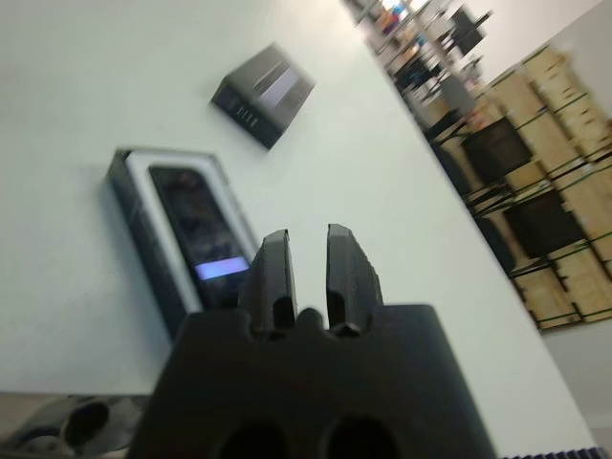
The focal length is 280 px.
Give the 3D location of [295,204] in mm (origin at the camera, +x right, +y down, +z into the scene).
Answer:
(-17, -33, 224)

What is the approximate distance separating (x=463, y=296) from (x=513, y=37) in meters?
4.246

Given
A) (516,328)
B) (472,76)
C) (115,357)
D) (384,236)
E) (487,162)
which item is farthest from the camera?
(472,76)

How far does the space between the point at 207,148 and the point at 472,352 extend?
33.5 centimetres

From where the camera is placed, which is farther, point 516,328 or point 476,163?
point 476,163

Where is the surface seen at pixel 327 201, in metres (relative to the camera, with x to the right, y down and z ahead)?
(0.010, -0.040, 0.259)

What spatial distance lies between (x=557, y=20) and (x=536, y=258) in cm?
273.3

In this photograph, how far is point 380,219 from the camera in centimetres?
31.5

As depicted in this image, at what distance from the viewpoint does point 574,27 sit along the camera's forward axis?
2.447 m

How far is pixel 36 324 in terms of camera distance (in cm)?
9.6

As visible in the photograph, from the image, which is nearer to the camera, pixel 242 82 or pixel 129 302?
pixel 129 302

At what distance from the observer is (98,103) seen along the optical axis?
0.491 ft

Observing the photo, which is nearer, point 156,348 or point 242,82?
point 156,348

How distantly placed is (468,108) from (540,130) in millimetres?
863

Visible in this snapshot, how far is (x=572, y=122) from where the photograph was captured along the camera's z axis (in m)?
2.454

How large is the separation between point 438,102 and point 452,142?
15.43 inches

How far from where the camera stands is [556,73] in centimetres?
253.9

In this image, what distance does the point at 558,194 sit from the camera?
7.564ft

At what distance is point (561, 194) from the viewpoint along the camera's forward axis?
2.348 meters

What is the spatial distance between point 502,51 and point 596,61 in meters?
1.127

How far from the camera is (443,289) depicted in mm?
341

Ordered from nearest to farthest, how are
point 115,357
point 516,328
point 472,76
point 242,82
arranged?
point 115,357 → point 242,82 → point 516,328 → point 472,76

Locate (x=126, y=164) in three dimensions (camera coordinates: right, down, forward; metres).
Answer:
(-0.084, -0.036, 0.125)
